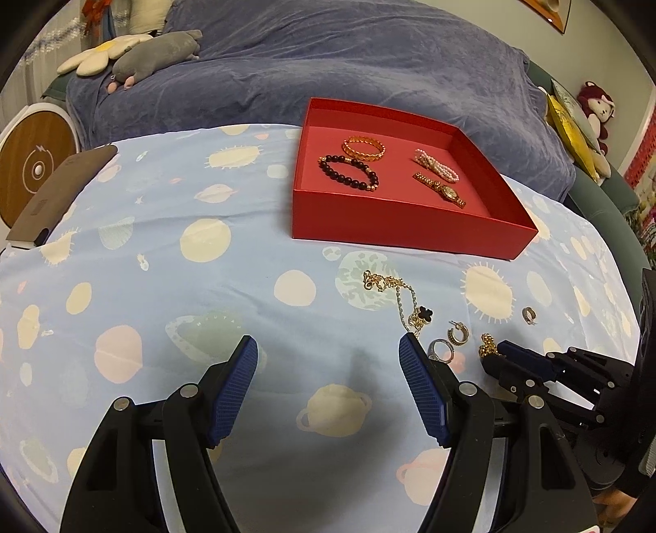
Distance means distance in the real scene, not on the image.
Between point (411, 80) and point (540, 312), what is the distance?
89.5 cm

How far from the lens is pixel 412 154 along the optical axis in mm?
325

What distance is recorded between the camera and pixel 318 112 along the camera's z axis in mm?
316

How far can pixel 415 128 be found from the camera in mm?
333

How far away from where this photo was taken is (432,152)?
1.122ft

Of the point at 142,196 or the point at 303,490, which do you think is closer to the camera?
the point at 303,490

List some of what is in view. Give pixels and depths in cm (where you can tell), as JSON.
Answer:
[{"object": "cream flower-shaped cushion", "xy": [102, 57]}, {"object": "dusky blue blanket", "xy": [369, 61], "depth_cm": 75.0}, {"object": "flat brown case", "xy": [61, 197]}, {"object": "red-haired plush doll", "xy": [596, 109]}, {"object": "grey plush animal", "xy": [160, 51]}, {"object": "yellow pillow", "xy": [570, 127]}]

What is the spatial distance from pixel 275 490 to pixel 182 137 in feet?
1.348

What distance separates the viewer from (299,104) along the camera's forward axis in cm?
62.3

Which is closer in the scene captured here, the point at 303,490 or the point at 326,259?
the point at 303,490

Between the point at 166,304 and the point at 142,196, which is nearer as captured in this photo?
the point at 166,304

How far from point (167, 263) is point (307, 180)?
15.9 centimetres

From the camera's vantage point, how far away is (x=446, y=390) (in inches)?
2.94

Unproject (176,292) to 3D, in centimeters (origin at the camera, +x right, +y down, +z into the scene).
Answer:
(-11.2, 1.3, 16.1)

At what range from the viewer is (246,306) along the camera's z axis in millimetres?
165

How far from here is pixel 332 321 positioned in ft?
0.552

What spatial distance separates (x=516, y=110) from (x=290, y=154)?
1247 mm

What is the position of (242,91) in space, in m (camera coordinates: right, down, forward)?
(-0.260, -0.552, 0.582)
